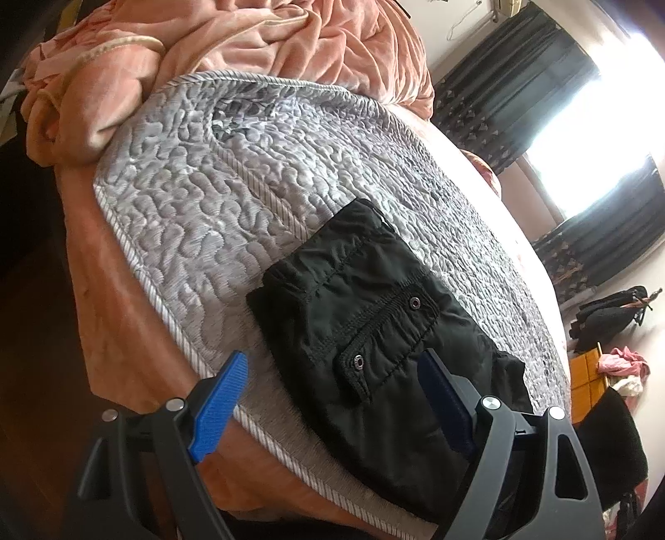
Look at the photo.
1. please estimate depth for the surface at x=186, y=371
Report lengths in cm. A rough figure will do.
15 centimeters
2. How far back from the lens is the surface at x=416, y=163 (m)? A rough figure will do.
0.52 meters
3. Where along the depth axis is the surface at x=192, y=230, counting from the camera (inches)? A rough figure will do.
8 inches
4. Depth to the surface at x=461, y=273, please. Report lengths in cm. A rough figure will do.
39 centimeters
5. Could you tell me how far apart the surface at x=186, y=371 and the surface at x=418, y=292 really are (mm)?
209 millimeters
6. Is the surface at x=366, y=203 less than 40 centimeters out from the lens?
yes
